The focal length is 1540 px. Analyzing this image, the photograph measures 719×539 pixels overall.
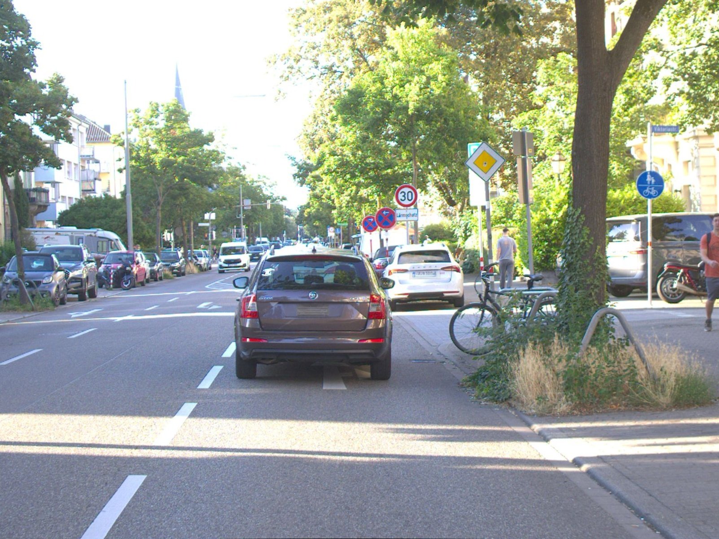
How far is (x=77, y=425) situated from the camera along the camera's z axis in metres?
12.6

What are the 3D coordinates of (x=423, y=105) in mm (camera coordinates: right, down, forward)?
(1570, -3981, 37692)

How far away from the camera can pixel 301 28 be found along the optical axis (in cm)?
6560

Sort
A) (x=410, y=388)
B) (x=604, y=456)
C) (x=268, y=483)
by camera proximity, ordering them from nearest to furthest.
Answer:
(x=268, y=483) < (x=604, y=456) < (x=410, y=388)

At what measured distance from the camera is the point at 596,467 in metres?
10.5

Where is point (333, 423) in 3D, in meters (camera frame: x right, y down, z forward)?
(-0.22, 1.29, 12.94)

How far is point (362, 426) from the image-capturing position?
12920 mm

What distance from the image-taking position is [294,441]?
11833 millimetres

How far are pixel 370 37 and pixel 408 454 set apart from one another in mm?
48990

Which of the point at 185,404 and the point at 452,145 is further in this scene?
the point at 452,145

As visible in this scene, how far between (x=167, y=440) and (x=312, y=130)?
169 feet

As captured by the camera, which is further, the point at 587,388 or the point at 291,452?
the point at 587,388

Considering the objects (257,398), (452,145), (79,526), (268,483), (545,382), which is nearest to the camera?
(79,526)

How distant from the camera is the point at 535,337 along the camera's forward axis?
1533 centimetres

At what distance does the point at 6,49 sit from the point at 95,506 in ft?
68.0

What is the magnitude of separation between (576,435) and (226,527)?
4.65 meters

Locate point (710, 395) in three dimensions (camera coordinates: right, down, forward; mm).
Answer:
(3066, 1095, 13490)

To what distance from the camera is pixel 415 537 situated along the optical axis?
316 inches

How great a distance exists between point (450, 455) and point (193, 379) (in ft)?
21.0

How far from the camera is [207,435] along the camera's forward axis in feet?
40.0

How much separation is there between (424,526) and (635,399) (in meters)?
5.66

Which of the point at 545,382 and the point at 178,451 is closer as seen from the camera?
the point at 178,451

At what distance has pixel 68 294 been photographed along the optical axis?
44174 millimetres
